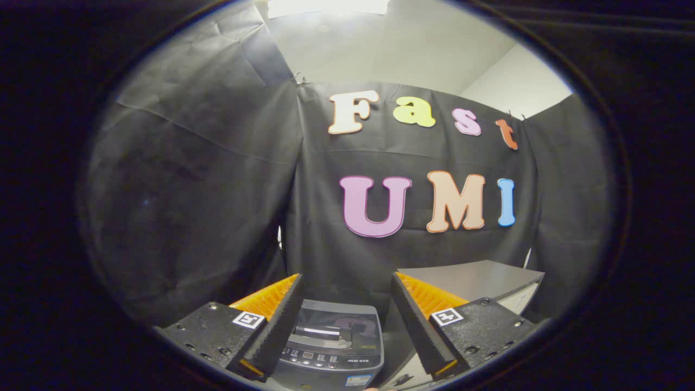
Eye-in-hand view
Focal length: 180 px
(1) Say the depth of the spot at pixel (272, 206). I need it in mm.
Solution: Approx. 571 mm.
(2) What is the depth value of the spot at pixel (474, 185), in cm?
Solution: Approx. 67.5 cm.
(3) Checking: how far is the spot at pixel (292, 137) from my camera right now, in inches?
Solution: Approx. 27.9 in.
